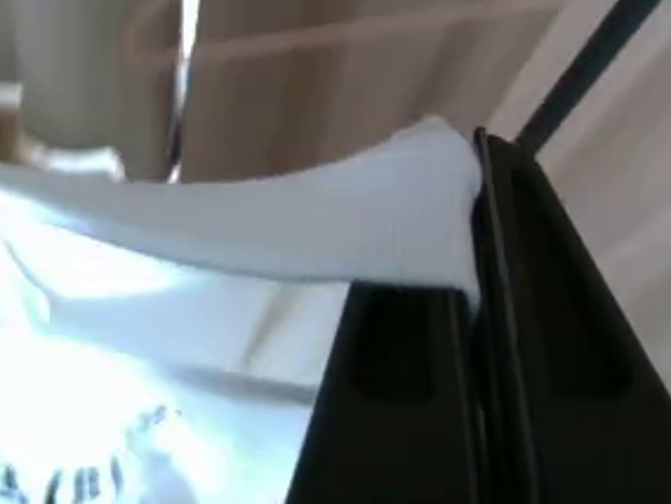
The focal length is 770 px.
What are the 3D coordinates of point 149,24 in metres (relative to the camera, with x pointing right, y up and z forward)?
(-0.248, 0.305, 1.032)

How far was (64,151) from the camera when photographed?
141.7cm

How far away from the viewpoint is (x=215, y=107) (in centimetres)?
112.6

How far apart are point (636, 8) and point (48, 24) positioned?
0.94 metres

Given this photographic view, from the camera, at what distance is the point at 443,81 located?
91.7 centimetres

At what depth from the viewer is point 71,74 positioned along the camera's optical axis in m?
1.22

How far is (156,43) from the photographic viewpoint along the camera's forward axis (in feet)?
3.46

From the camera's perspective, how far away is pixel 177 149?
1.25m

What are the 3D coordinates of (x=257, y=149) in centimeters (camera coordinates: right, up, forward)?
(-12.1, 16.3, 122.1)

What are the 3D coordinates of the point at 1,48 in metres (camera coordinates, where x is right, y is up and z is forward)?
(-0.551, 0.339, 1.296)

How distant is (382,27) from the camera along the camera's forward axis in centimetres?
87.1

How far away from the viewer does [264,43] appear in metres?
0.99

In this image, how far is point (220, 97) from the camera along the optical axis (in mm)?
1107
